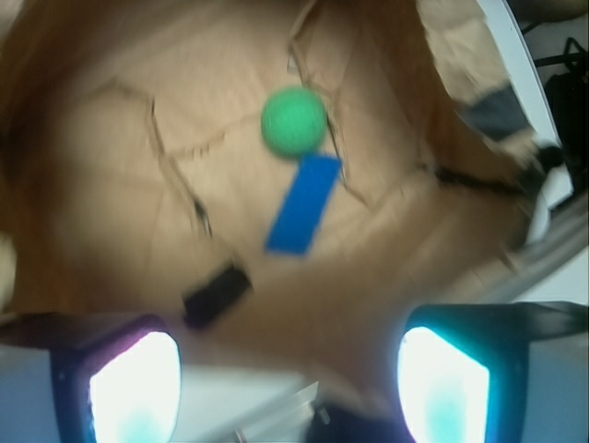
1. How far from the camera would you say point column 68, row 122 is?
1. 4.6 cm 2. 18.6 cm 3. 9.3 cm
2
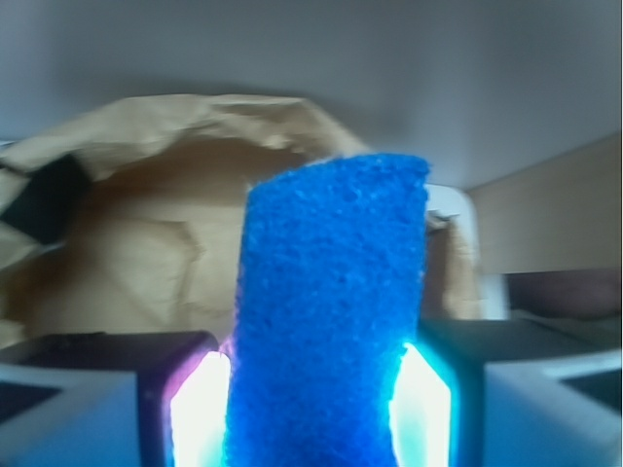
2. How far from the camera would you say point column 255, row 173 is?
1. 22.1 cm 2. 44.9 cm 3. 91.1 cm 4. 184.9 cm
1
